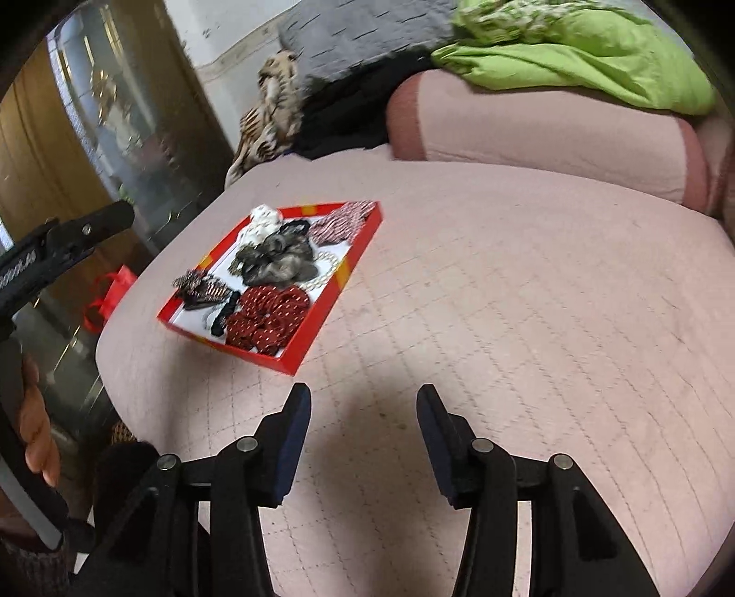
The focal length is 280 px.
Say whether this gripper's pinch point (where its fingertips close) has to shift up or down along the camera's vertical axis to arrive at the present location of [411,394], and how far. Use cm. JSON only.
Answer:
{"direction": "down", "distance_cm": 2.4}

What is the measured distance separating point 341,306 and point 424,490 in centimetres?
19.7

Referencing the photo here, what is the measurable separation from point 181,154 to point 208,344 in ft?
3.516

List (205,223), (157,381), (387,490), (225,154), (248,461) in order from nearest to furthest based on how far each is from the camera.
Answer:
(248,461), (387,490), (157,381), (205,223), (225,154)

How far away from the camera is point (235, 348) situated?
0.259 meters

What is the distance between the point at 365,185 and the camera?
19.48 inches

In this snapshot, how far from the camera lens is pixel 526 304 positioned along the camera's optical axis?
24.0 cm

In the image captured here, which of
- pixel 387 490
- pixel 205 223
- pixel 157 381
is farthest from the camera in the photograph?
pixel 205 223

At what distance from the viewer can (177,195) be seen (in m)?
0.908

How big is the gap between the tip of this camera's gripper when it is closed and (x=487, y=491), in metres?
0.079

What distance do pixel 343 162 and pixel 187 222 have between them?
0.802 meters

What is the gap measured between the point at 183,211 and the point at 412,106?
98.3cm

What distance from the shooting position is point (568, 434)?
15.4 cm

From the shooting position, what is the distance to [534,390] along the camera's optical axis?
18.6 centimetres

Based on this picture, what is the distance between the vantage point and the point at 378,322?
271 mm

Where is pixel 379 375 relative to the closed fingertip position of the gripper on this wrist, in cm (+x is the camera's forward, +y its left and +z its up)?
(10.3, -1.3, -1.2)

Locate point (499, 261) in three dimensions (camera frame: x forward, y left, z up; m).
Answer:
(0.283, -0.150, 0.062)

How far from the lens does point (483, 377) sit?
20.7 cm

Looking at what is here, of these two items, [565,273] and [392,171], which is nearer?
[565,273]

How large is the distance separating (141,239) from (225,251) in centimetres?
75.4

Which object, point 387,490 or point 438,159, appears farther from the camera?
point 438,159

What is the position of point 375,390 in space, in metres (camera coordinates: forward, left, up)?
(0.224, -0.010, -0.059)

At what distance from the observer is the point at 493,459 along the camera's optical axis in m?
0.067

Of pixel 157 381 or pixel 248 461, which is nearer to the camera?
pixel 248 461

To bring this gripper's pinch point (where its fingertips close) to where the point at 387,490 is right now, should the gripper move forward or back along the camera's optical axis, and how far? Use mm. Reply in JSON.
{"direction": "forward", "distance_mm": 38}

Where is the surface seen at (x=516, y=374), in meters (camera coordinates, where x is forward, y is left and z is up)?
(0.200, -0.122, -0.046)

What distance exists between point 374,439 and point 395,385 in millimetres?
47
